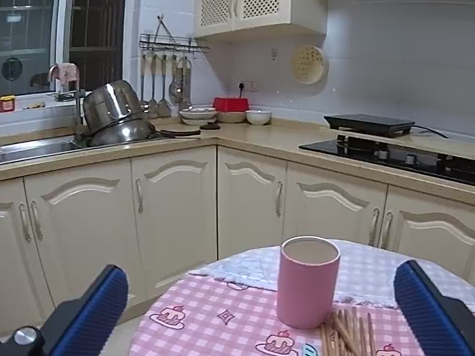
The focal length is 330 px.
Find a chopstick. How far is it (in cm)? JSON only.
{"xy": [340, 327], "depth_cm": 40.9}
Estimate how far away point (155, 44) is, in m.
1.718
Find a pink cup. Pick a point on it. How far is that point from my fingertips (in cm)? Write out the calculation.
Where the fingertips would meet: at (259, 259), depth ≈ 13.1 cm
Pink cup: at (308, 272), depth ≈ 39.1 cm
Forward = object depth − fingertip depth = 39.1 − 13.1 = 26.0 cm
Right of the fingertips ≈ 6.1 cm
Down from the fingertips ≈ 8.8 cm
Total distance = √(forward² + right² + down²) = √(26.0² + 6.1² + 8.8²) = 28.1 cm
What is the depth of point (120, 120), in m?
1.325
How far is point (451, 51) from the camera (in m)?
1.195
